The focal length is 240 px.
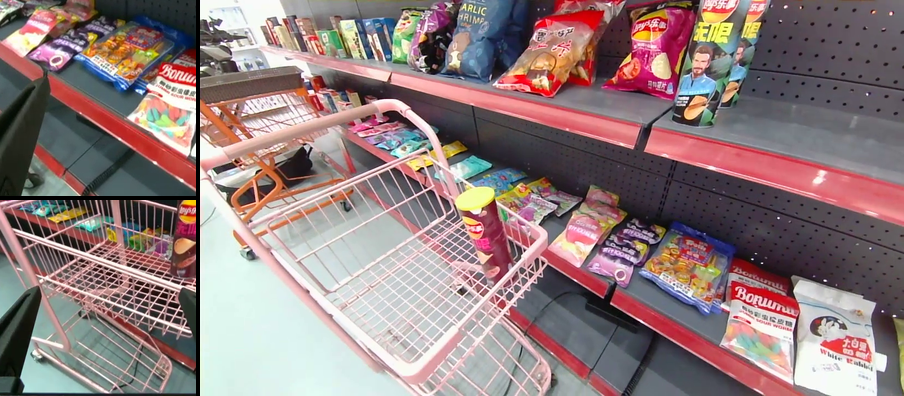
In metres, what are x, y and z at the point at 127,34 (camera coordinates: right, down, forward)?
(0.075, -0.157, 0.591)

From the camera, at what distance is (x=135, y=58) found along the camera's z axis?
52.4 centimetres

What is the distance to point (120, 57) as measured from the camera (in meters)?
0.531

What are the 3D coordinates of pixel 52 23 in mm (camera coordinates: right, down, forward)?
(-120, -199, 666)

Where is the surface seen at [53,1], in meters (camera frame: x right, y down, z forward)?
(-0.151, -0.338, 0.860)

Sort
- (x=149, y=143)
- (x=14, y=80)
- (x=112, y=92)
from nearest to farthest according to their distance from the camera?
(x=149, y=143) → (x=112, y=92) → (x=14, y=80)

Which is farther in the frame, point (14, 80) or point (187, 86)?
point (14, 80)

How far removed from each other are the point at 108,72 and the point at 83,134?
0.471 metres

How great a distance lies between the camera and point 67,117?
0.990m

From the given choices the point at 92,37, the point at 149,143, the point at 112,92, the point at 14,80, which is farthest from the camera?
the point at 14,80

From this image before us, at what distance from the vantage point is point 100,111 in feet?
1.593

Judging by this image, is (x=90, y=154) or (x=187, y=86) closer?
(x=187, y=86)

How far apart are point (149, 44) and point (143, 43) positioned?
13 mm

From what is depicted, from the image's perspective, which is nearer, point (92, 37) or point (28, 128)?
point (28, 128)

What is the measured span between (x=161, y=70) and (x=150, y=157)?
0.171 m

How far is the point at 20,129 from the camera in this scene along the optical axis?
0.316 feet

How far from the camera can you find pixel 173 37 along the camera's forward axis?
0.571m

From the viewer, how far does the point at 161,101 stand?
0.438 m

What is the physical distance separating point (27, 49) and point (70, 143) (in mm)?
406

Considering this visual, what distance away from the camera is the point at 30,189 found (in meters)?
0.938

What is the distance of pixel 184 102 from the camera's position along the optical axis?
0.419 metres

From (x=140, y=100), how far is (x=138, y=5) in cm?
30.4

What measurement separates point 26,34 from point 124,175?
525 millimetres
